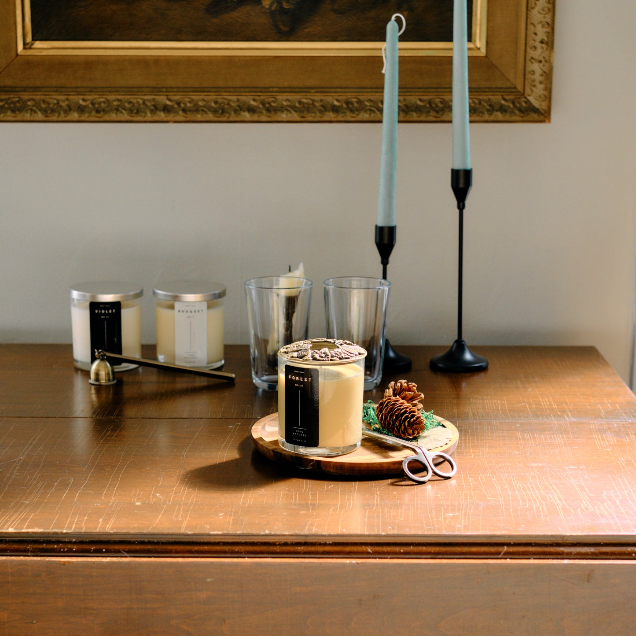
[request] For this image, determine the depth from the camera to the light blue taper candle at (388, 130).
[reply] 1.21 m
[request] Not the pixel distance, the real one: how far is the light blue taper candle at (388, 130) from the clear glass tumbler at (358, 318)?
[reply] 0.21 m
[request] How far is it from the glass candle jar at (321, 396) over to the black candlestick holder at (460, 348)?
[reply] 0.34 m
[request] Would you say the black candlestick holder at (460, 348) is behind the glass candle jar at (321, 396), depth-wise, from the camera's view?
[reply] yes
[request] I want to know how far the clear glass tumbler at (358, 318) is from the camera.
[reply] 1.19 m
